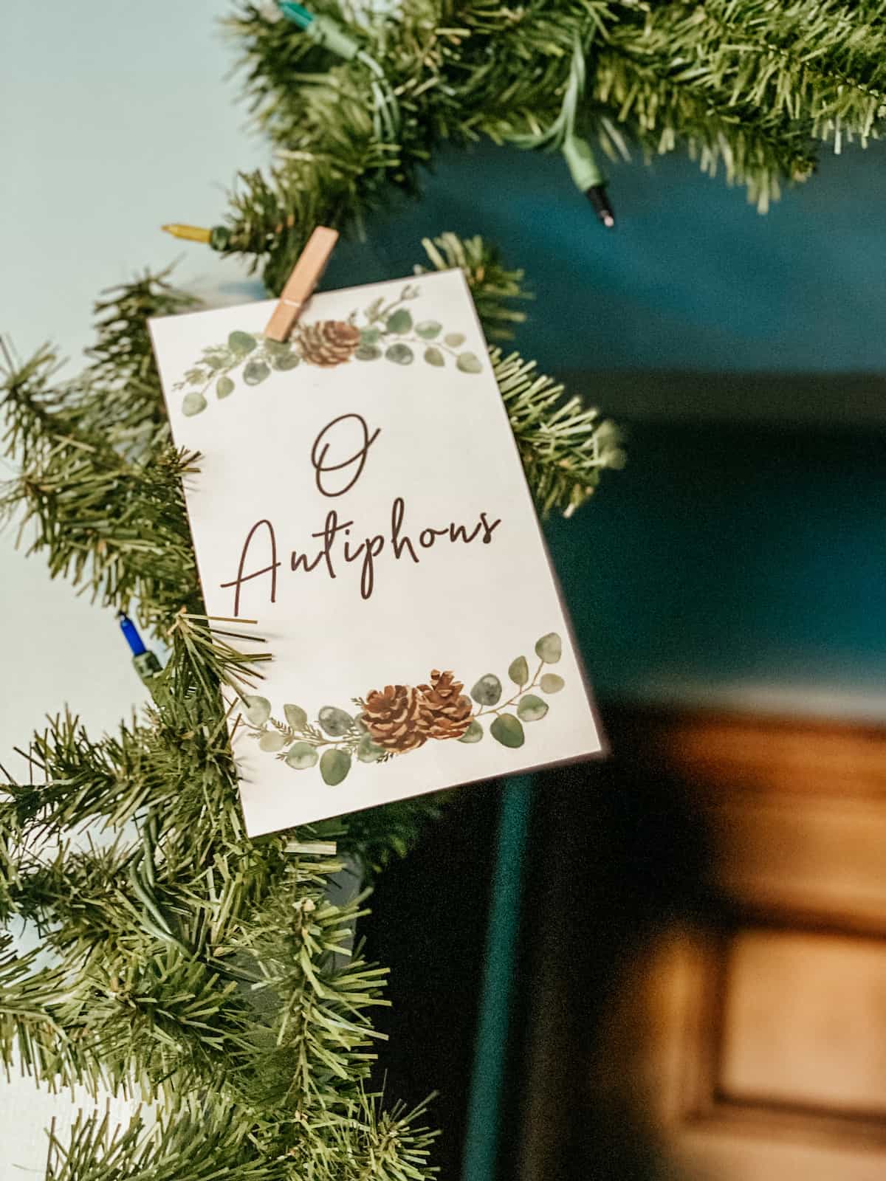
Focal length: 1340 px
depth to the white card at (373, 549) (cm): 37.9
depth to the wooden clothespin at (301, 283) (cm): 40.4
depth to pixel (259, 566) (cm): 37.3
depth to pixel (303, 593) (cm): 37.2
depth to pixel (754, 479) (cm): 40.9
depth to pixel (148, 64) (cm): 47.5
